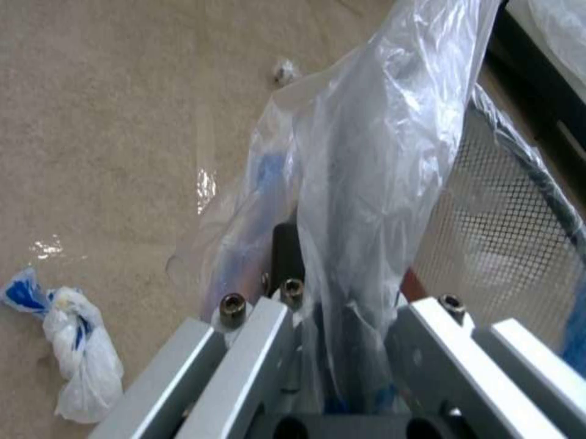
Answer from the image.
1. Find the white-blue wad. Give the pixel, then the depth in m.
(82, 353), 0.387 metres
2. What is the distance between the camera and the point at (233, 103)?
0.809 metres
